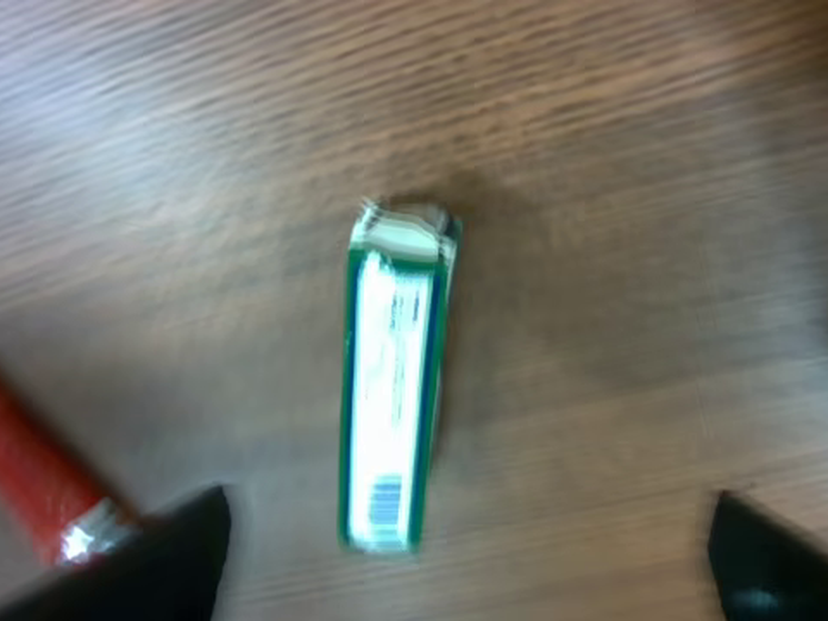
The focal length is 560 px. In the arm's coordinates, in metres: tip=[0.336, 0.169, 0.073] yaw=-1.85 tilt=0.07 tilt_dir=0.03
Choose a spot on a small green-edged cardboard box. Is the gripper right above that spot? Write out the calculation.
Small green-edged cardboard box: at (414, 287)
Spot straight below the gripper: (476, 325)
Offset right in the picture ≈ -0.015 m
Offset up in the picture ≈ 0.023 m
Picture right, in the arm's axes = (cos(yaw), sin(yaw)) = (cos(-1.85), sin(-1.85)) = (-0.276, -0.961)
Picture up, in the arm's axes = (-sin(yaw), cos(yaw)) = (0.961, -0.276)
Move = offset right × picture right + offset up × picture up = -0.015 × (-0.276, -0.961) + 0.023 × (0.961, -0.276) = (0.026, 0.008) m
Target = tip + move = (0.336, 0.169) + (0.026, 0.008) = (0.362, 0.177) m
Distance to move = √(0.026² + 0.008²) = 0.027 m
Lined up (within 0.02 m)? 0.027 ≥ 0.02, so no
